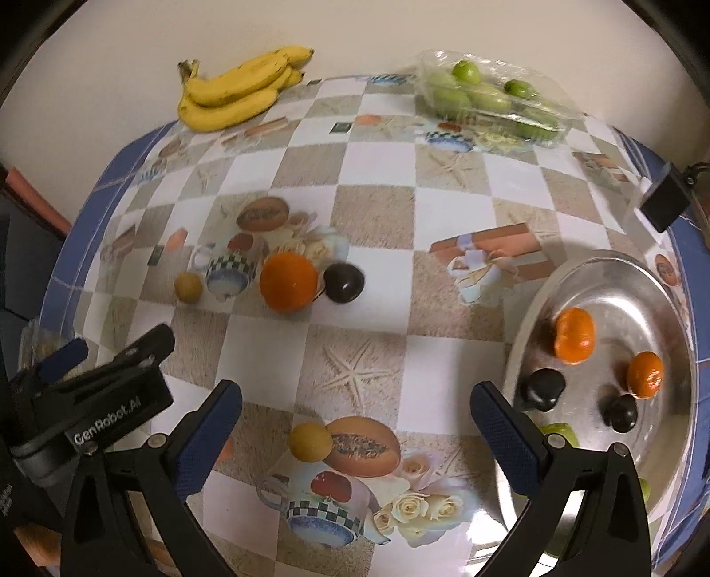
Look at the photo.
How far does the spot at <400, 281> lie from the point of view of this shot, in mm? 184 millimeters.
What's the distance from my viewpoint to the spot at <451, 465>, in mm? 140 millimeters.
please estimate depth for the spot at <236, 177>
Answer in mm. 248 millimeters.
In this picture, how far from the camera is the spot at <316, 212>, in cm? 21.4 centimeters.
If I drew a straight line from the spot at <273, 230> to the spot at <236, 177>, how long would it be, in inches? 3.9 inches.
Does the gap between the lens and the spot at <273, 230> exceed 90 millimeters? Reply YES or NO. YES.
